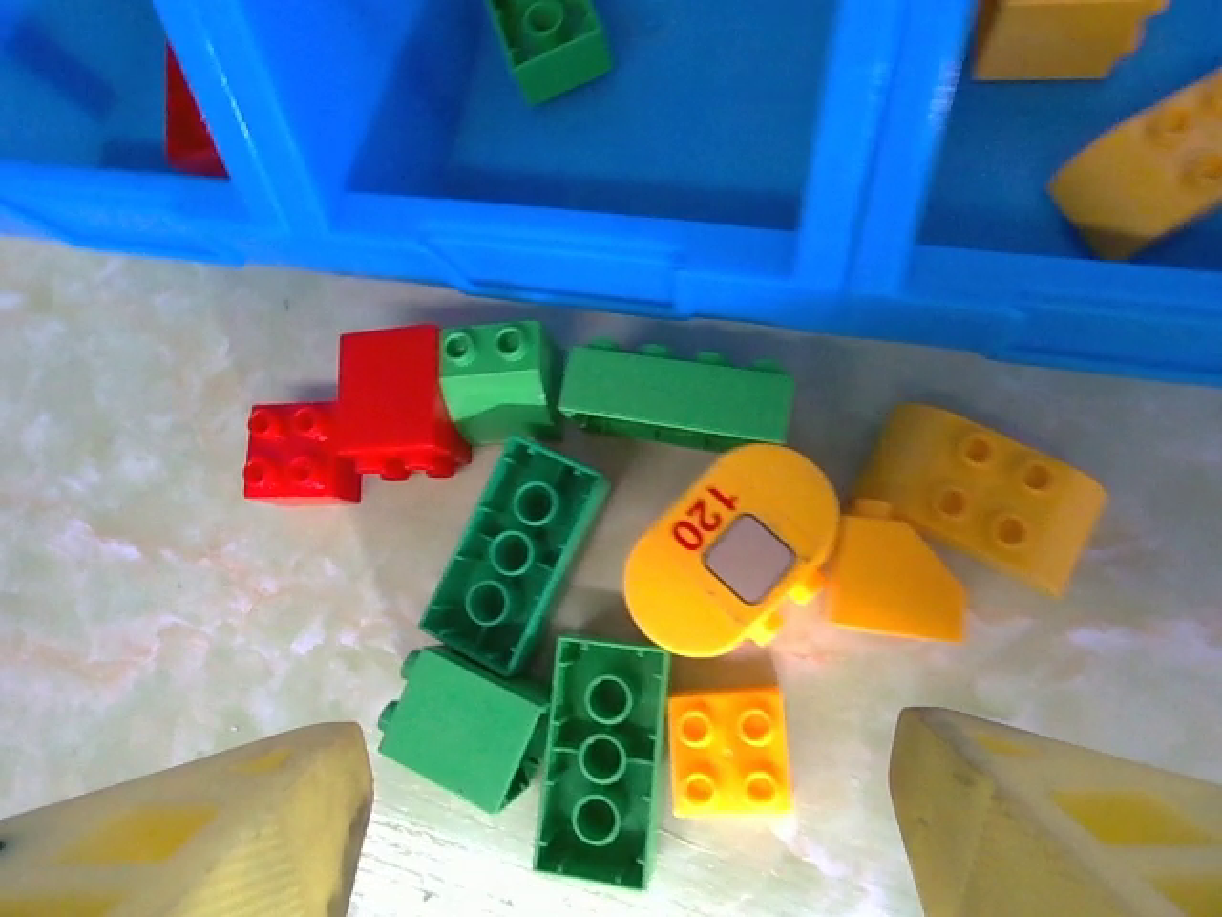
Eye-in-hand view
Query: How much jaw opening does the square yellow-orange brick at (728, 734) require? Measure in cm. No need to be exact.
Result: 3 centimeters
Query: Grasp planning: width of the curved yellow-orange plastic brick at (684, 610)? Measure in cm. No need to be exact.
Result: 4 centimeters
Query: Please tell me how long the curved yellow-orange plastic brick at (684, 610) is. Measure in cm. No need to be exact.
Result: 6 centimeters
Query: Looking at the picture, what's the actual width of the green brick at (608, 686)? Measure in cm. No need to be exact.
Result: 3 centimeters
